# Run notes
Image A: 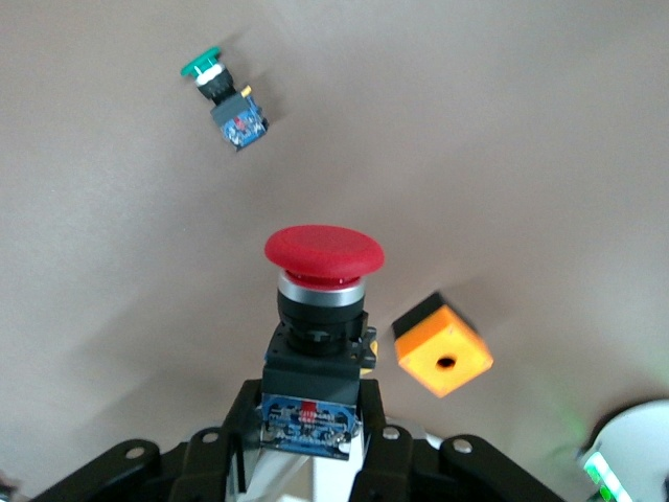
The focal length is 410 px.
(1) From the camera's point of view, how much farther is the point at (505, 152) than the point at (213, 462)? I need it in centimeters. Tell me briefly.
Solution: 28.5 cm more distance.
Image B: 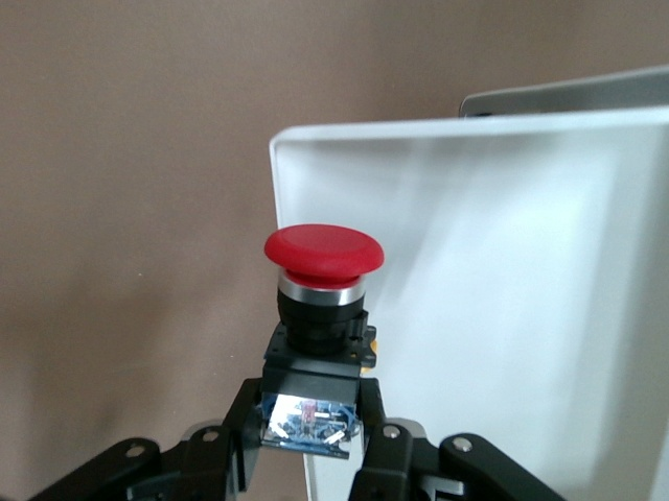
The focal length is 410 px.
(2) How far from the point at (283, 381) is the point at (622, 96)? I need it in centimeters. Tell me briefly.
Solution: Looks like 18.1 cm.
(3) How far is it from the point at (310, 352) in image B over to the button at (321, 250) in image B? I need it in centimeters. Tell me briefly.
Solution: Roughly 3.5 cm.
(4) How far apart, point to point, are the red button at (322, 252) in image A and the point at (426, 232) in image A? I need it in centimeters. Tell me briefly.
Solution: That's roughly 32.1 cm.
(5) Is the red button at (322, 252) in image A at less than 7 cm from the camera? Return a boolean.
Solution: False
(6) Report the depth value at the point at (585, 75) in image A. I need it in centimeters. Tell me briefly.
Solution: Somewhere near 35.4 cm.
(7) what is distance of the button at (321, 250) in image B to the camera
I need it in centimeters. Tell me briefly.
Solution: Approximately 12.6 cm.
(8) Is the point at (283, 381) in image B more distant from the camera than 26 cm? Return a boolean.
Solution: False
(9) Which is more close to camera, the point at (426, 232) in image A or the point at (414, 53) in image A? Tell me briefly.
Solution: The point at (414, 53) in image A, I think.
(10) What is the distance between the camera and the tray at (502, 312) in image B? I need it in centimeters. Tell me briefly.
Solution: The tray at (502, 312) in image B sits about 21.4 cm away.
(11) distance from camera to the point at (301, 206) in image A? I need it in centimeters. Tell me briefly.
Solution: The depth is 41.3 cm.
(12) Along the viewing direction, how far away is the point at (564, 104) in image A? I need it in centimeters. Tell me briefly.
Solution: Its depth is about 36.7 cm.
